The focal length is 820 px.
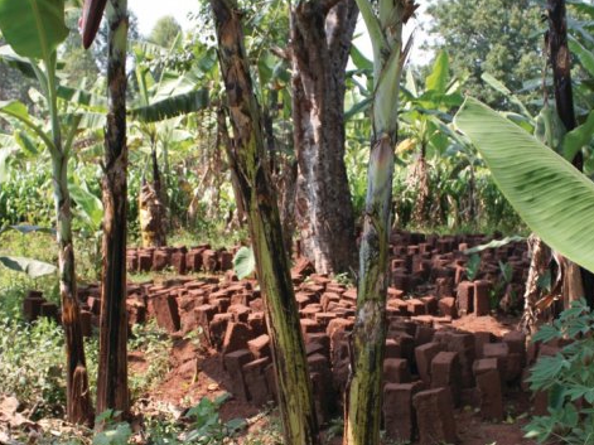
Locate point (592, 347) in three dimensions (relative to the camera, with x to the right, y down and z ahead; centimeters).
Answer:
(132, 56, 361)

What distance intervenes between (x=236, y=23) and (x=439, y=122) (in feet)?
14.7

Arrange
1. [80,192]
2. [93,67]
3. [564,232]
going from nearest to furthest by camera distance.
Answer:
[564,232]
[80,192]
[93,67]

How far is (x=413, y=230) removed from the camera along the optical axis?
12165 millimetres

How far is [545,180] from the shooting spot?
2.39 metres

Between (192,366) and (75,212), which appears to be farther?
(75,212)

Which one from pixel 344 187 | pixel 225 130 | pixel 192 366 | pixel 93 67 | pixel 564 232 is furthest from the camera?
pixel 93 67

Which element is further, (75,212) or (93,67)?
(93,67)

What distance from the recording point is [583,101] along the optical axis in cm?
786

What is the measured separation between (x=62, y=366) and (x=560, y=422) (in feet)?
10.4

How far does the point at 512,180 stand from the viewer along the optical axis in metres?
2.38

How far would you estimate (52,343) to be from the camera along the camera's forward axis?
210 inches

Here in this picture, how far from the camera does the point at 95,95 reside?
9178 millimetres

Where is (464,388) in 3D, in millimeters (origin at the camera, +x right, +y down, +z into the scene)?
(888, 881, 4297)

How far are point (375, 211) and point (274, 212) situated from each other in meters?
0.46

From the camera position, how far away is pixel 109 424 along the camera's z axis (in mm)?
4157

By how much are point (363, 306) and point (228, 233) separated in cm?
853

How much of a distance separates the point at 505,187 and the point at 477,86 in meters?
32.7

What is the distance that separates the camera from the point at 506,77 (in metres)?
37.6

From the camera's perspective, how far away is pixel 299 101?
26.0ft

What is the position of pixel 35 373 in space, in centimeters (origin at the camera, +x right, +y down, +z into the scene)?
(-160, 93, 504)

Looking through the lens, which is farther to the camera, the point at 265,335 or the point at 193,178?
the point at 193,178

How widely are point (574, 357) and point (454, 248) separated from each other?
5501 millimetres
